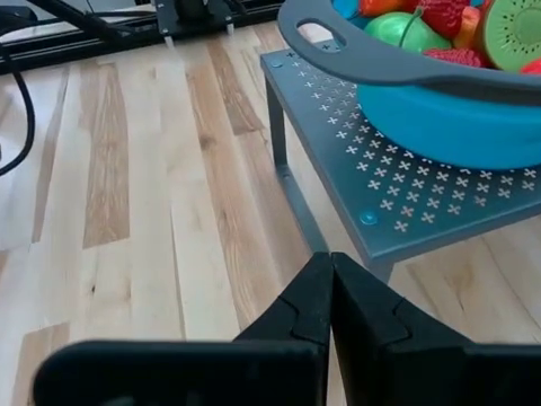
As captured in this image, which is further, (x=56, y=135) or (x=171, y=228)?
(x=56, y=135)

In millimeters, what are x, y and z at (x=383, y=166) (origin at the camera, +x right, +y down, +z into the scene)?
(69, -22, 218)

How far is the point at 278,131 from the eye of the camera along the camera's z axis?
38.2cm

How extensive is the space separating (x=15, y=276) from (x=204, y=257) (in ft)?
0.593

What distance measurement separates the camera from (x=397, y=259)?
18.6 centimetres

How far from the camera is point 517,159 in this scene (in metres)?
0.182

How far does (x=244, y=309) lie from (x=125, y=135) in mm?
297

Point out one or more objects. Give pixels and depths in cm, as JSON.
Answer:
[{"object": "halved kiwi", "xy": [529, 31], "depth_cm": 18.3}]

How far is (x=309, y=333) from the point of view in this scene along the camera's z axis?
0.198ft

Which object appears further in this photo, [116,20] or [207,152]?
[116,20]

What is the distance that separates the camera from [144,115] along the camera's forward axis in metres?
0.513

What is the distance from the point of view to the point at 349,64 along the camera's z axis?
0.145 metres

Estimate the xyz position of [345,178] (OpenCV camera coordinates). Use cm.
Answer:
(4.5, -1.4, 21.5)

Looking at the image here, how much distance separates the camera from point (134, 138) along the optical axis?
0.482 metres

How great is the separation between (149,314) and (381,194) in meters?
0.228

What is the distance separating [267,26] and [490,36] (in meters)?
0.528

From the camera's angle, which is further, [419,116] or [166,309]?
[166,309]

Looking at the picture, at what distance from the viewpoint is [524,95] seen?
13.0 centimetres
